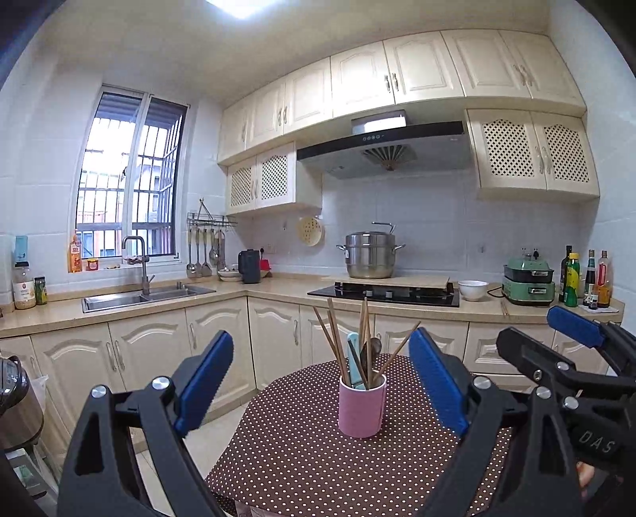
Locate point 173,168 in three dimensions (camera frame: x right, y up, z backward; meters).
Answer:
(-1.163, 0.779, -1.577)

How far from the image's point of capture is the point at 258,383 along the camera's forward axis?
1.487 metres

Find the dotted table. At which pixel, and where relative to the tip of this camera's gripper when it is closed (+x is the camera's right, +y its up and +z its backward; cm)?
[302,457], offset (-2.7, -27.3, -17.5)

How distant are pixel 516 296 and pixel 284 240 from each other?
5.585 feet

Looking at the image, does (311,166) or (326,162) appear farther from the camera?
(311,166)

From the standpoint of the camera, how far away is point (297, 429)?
38.0cm

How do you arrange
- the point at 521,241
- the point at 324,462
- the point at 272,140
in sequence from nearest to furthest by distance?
the point at 324,462
the point at 521,241
the point at 272,140

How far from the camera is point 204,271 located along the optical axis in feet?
5.724

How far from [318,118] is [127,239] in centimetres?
136.4

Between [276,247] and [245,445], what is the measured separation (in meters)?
1.810

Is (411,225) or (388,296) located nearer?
(388,296)

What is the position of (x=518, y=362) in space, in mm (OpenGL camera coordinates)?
(102, -49, -88)

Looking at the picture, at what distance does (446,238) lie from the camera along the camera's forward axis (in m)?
1.337

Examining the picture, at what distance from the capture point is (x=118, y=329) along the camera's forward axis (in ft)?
2.517

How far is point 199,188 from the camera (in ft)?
5.535

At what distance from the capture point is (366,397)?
0.348m

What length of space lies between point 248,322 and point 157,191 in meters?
1.216

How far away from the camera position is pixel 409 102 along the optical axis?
0.967m
